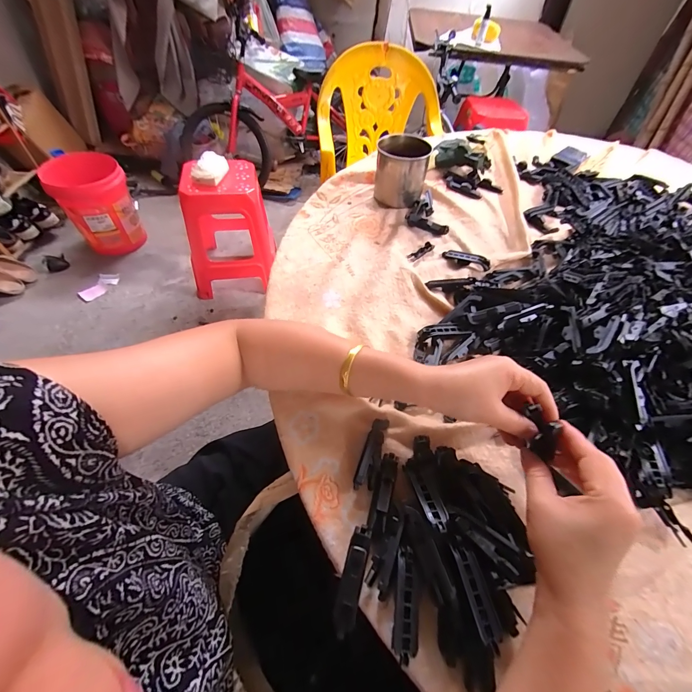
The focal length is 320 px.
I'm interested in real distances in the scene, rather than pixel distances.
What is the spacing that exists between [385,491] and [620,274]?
406 millimetres

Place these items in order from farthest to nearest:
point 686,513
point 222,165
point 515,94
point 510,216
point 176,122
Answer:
1. point 515,94
2. point 176,122
3. point 222,165
4. point 510,216
5. point 686,513

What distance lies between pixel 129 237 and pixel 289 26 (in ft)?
5.24

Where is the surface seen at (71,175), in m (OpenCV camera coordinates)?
(-1.072, -0.666, 1.238)

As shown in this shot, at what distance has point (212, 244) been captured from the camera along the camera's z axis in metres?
1.64

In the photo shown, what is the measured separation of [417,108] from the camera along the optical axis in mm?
1411

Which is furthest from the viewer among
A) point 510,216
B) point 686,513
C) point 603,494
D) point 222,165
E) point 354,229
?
point 222,165

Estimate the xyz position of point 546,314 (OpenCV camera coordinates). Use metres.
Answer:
(0.248, -0.039, 0.392)

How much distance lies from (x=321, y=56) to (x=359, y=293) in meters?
2.40

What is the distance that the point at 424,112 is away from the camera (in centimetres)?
141.7

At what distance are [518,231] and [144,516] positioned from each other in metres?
0.65

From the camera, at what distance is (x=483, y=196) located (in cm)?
61.7

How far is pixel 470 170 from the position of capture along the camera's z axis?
0.66 m

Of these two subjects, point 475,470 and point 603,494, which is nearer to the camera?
point 603,494

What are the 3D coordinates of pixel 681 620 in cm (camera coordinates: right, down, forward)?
(27.5, 22.5, 26.0)

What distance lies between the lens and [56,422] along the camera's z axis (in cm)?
18.9

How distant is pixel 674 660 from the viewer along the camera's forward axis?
0.807 ft

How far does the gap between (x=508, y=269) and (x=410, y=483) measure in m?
0.36

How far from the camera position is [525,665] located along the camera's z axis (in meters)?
0.22

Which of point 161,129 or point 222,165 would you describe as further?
point 161,129

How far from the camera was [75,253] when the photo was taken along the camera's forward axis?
1.45 metres

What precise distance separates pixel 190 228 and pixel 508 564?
1.35m
